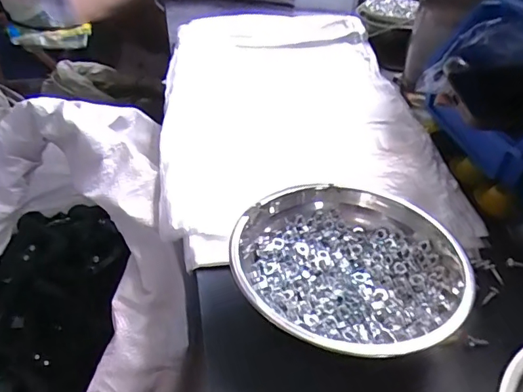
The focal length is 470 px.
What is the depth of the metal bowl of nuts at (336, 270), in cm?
36.0
